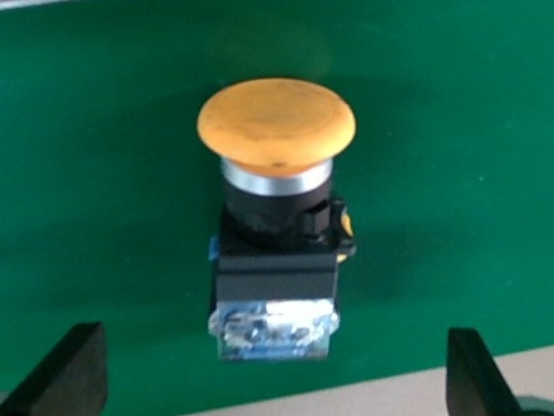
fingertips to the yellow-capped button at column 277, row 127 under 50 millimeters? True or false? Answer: False
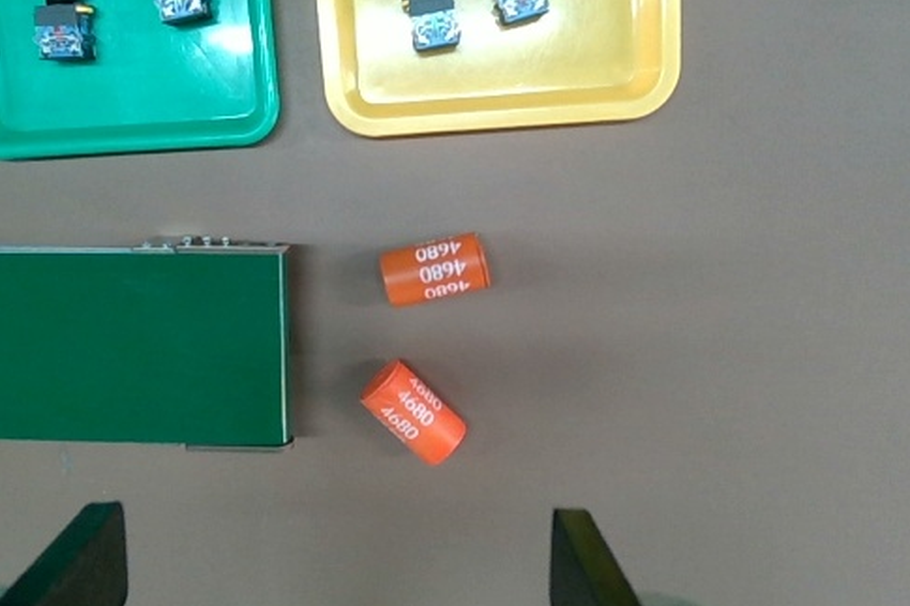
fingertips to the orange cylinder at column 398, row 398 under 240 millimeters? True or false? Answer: False
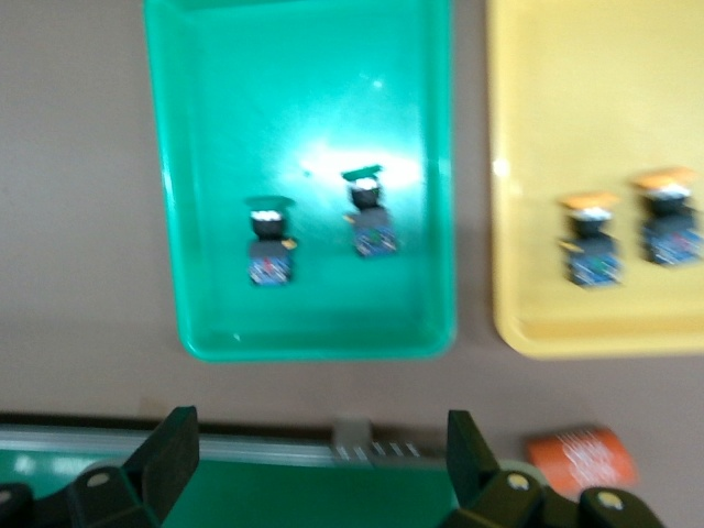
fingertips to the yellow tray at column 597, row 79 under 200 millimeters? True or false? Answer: False
